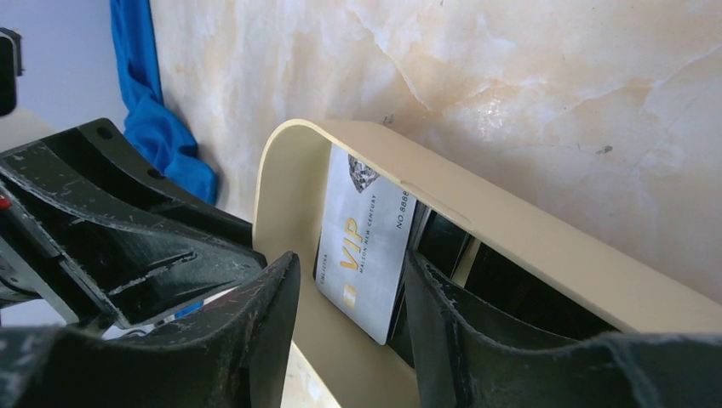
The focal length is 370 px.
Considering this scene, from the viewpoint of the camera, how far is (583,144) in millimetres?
107

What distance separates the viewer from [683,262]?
9.3 centimetres

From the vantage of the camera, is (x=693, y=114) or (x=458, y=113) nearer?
(x=693, y=114)

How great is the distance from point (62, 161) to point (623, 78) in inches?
8.65

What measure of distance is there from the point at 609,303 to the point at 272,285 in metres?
0.082

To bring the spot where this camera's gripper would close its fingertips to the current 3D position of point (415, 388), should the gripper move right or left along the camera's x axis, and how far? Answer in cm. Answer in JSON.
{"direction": "right", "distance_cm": 2.8}

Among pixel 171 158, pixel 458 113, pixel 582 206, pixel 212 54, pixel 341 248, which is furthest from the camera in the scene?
pixel 171 158

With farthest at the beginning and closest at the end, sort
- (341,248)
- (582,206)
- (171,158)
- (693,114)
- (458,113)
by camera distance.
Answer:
(171,158) → (341,248) → (458,113) → (582,206) → (693,114)

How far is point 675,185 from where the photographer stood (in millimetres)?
92

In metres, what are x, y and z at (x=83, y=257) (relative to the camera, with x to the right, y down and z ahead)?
(-0.131, 0.024, 0.171)

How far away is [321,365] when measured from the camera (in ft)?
0.529

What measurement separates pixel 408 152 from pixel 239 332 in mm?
87

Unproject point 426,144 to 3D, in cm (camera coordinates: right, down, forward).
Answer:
(2.7, -2.5, 14.9)

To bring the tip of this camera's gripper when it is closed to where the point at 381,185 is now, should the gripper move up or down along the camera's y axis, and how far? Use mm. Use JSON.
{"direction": "up", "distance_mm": 29}

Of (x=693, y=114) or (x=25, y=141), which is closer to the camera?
(x=693, y=114)

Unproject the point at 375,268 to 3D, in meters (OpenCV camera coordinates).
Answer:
(0.006, 0.027, 0.161)

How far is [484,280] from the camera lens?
13.1 centimetres

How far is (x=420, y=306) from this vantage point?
0.110 meters

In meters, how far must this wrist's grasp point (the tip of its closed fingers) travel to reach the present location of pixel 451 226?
0.042

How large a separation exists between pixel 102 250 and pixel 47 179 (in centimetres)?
4.0

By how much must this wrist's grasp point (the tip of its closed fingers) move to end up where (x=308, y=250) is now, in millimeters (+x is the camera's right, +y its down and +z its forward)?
(-25, 3, 51)

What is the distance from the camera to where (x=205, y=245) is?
6.82 inches

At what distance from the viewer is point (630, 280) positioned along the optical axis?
3.45 inches

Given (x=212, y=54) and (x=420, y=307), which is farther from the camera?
(x=212, y=54)

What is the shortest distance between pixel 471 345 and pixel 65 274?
0.199m

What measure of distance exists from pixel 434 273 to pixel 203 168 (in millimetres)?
272

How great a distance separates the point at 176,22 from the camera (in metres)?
0.362
